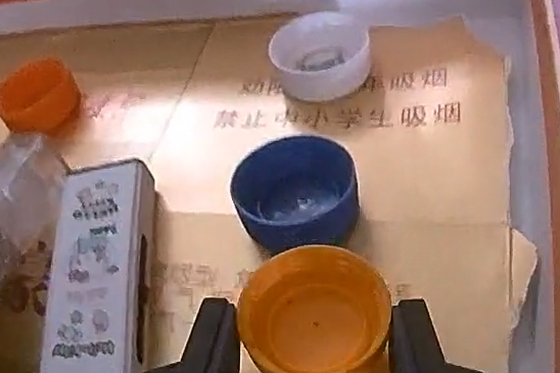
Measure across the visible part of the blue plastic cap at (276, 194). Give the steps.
Physical span ≈ 3.0 cm
Endpoints: (232, 199), (356, 186)
Span in the image = √((356 - 232)² + (199 - 186)²) = 125 px
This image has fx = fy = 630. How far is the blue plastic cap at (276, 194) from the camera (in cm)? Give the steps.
Depth = focal length × physical span / span in the image = 630 × 3.0 / 125 = 15.1 cm
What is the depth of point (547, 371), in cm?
11.1
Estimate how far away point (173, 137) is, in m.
0.188
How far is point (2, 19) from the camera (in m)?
0.241
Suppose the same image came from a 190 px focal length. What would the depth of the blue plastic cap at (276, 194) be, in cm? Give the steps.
Depth = focal length × physical span / span in the image = 190 × 3.0 / 125 = 4.6 cm
